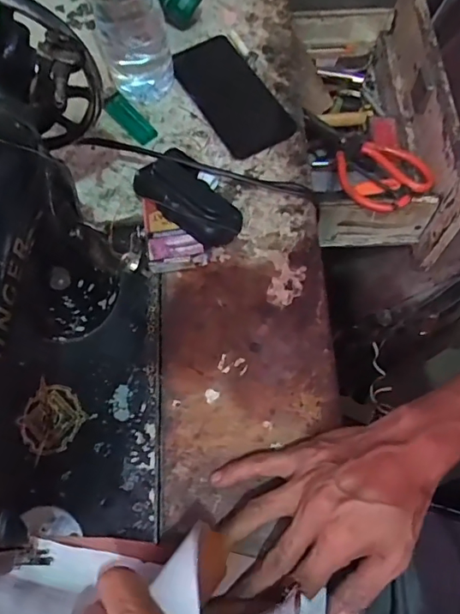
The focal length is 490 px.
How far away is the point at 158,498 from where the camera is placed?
378 mm

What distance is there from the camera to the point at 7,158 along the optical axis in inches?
11.94

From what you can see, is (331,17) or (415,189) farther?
(331,17)

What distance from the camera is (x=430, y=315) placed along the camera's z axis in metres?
0.629

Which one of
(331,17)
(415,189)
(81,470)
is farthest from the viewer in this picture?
(331,17)

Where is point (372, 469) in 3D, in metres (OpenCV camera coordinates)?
(0.100, 0.115, 0.334)

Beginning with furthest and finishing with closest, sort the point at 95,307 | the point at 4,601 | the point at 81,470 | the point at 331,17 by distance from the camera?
the point at 331,17 > the point at 95,307 > the point at 81,470 > the point at 4,601

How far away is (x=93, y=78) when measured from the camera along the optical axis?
0.368 meters

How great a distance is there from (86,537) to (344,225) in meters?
0.433

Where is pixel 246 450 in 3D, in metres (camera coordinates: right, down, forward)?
(0.013, 0.117, 0.390)

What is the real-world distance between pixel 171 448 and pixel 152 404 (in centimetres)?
4.1

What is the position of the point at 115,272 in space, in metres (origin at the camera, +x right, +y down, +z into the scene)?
(-0.107, -0.032, 0.460)

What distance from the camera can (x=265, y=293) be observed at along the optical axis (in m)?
0.446

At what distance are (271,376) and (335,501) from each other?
0.398 feet

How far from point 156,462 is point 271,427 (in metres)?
0.098

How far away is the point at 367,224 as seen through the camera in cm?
58.8

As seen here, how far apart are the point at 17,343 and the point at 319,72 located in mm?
513

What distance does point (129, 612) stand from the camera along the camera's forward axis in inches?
10.08

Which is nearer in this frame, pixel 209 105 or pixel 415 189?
pixel 209 105

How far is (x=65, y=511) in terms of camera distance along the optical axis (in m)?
0.377

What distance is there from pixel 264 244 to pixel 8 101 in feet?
0.770

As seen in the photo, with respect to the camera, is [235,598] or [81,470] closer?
[235,598]

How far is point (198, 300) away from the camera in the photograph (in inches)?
17.67
